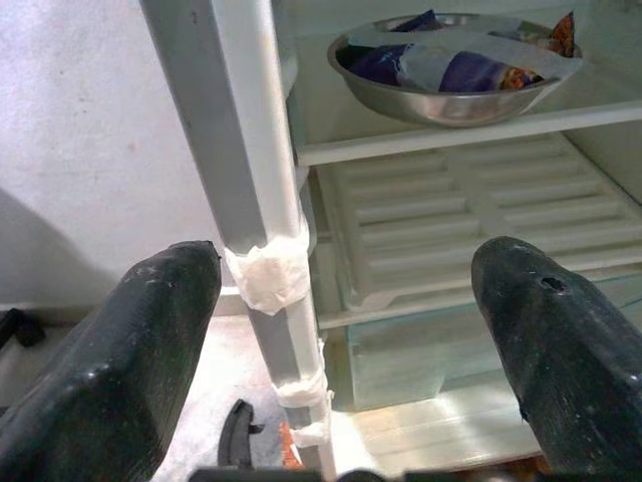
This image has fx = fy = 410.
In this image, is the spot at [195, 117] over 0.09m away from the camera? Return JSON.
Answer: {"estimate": true}
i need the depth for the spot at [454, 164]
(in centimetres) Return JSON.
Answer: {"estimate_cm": 48.4}
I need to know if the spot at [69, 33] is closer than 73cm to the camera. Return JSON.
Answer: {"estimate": true}
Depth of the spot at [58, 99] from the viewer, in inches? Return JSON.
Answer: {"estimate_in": 23.3}
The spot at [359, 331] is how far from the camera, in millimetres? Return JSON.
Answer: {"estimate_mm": 395}
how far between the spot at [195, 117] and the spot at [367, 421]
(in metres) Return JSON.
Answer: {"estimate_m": 0.500}
